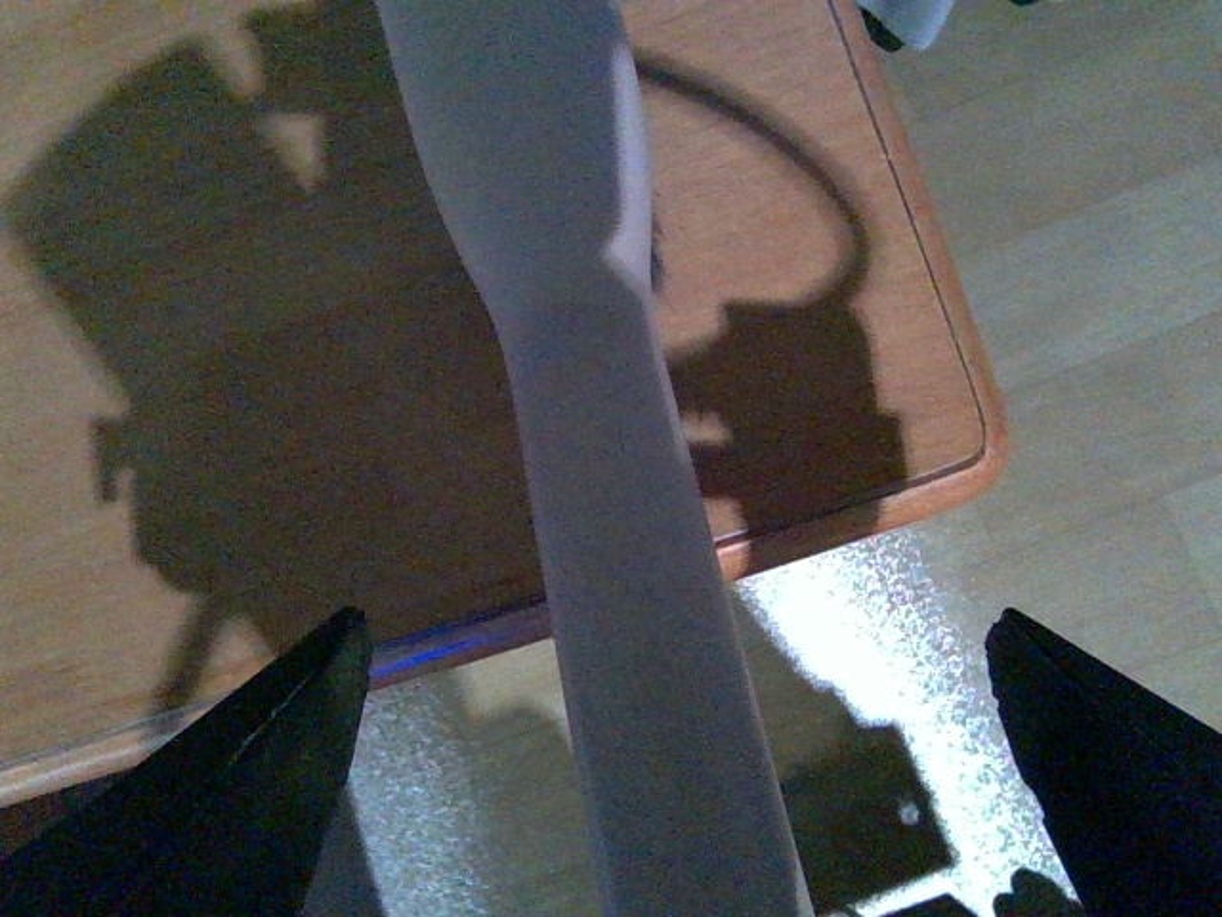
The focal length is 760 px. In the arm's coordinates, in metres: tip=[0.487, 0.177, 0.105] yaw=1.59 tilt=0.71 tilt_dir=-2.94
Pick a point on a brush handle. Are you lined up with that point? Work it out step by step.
Brush handle: at (613, 535)
Where the gripper would land if lowered vertically: (671, 638)
Error right in the image ≈ -0.008 m
Error up in the image ≈ 0.013 m
Image right, in the arm's axes = (cos(yaw), sin(yaw)) = (cos(1.59), sin(1.59)) = (-0.019, 1.000)
Image up, in the arm's axes = (-sin(yaw), cos(yaw)) = (-1.000, -0.019)
Move = error right × image right + error up × image up = -0.008 × (-0.019, 1.000) + 0.013 × (-1.000, -0.019) = (-0.013, -0.008) m
Target = tip + move = (0.487, 0.177) + (-0.013, -0.008) = (0.474, 0.169) m
Distance to move = √((-0.013)² + (-0.008)²) = 0.015 m
Lined up (within 0.02 m)? 0.015 < 0.02, so yes
